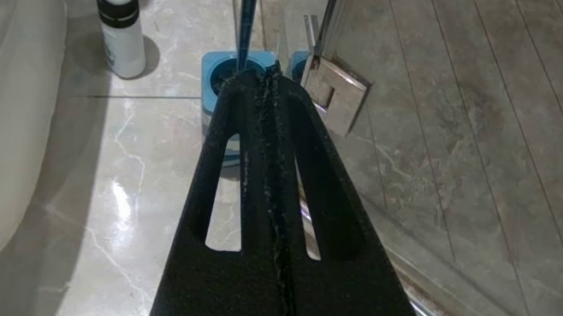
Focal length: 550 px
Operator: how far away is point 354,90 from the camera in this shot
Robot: Roughly 55.1 cm
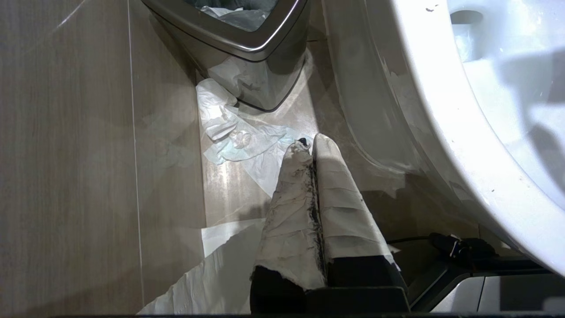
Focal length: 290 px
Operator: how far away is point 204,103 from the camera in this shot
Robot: Roughly 69.6 cm
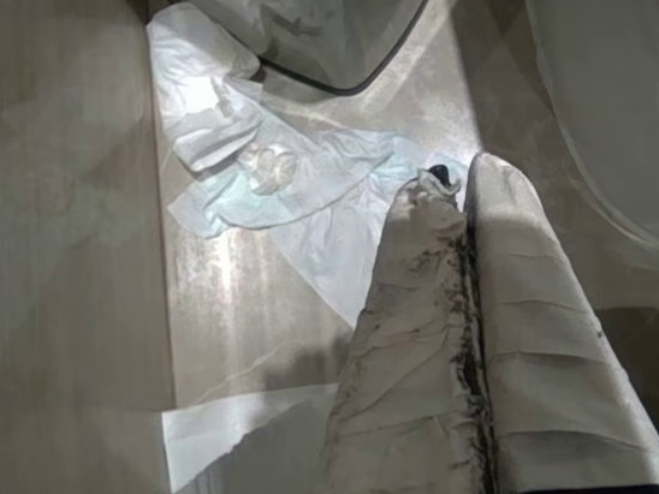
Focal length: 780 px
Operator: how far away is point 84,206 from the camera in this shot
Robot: Roughly 56.7 cm
